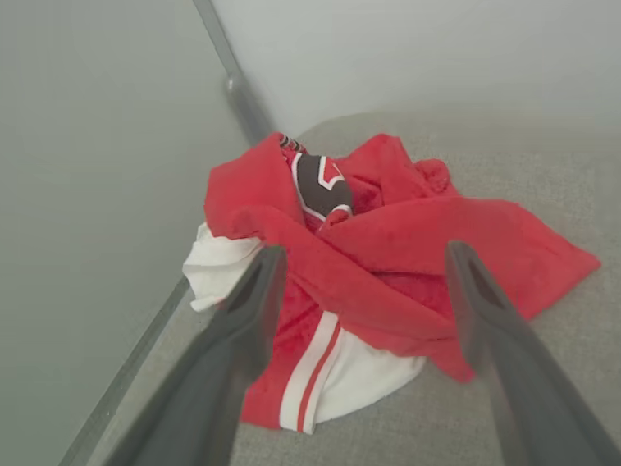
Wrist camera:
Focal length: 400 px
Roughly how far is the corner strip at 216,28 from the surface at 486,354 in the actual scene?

It's about 63.2 cm.

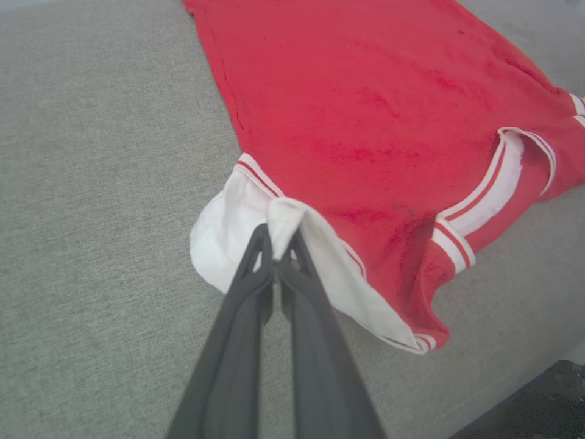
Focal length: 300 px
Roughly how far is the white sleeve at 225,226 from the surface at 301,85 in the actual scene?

It's about 15.7 cm.

